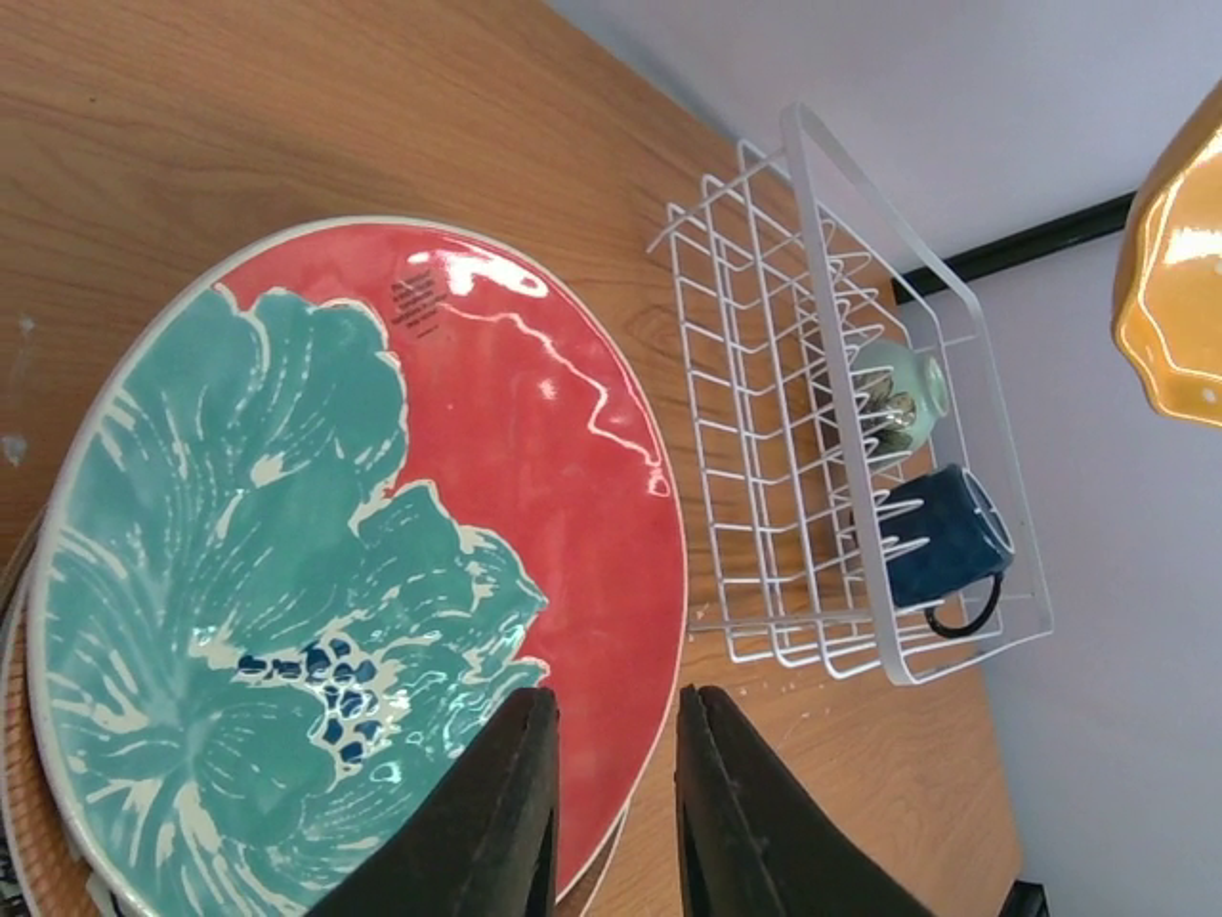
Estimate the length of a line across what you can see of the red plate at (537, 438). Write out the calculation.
Actual span ≈ 20.3 cm
Edge pixels: (365, 219), (656, 737)
Span in pixels = √((656 − 365)² + (737 − 219)²) = 594 px
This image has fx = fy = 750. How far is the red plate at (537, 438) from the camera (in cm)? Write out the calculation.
Depth = focal length × actual span / span in pixels = 750 × 20.3 / 594 = 25.6 cm
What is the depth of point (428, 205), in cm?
32.5
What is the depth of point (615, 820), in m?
0.257
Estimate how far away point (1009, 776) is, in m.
0.862
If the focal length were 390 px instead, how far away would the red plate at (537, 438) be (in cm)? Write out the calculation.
Depth = focal length × actual span / span in pixels = 390 × 20.3 / 594 = 13.3 cm
